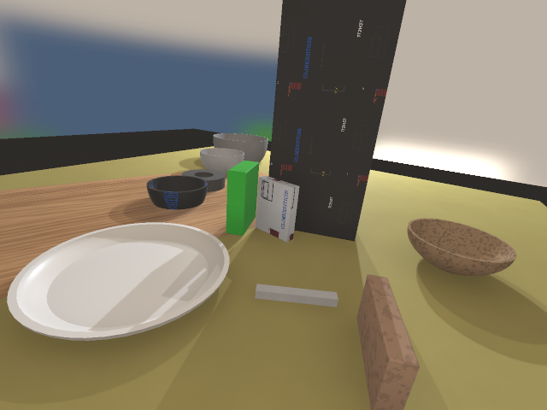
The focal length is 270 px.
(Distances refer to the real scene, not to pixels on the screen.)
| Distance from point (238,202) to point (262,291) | 11.0cm |
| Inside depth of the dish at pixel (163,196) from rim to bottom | 2.3cm |
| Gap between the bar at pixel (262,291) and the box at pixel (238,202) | 9.3cm |
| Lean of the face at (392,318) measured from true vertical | 90 degrees |
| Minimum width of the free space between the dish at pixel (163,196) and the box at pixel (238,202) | 5.8cm |
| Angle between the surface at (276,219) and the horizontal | 90 degrees |
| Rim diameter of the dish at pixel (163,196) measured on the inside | 7.3cm |
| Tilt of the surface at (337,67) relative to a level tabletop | 90 degrees |
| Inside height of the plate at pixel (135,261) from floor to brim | 1.1cm |
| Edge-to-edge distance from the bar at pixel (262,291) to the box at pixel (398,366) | 1.6cm |
